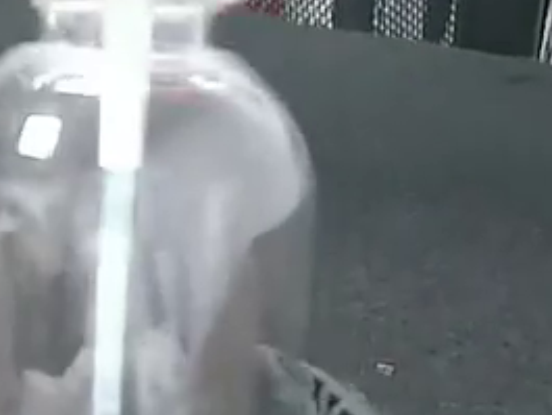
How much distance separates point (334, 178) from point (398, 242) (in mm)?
34

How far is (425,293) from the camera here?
0.768 feet

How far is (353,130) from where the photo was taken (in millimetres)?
299

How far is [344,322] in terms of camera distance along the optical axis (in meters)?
0.224

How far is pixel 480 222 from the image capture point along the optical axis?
10.22 inches

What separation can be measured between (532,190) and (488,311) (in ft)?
0.185

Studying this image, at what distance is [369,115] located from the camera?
12.08 inches

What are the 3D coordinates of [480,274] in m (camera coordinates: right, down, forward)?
(0.049, 0.016, 0.241)

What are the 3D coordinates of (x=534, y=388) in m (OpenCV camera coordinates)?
(0.054, 0.038, 0.208)

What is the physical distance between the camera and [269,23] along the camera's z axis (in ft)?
1.215

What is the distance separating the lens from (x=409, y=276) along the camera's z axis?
0.785 feet

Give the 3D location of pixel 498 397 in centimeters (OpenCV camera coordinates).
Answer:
(4.6, 4.0, 20.6)

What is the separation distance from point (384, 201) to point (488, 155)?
4.1 cm

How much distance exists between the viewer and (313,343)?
0.218 m

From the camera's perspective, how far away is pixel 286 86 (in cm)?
32.5

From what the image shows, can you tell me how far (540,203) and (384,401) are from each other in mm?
91
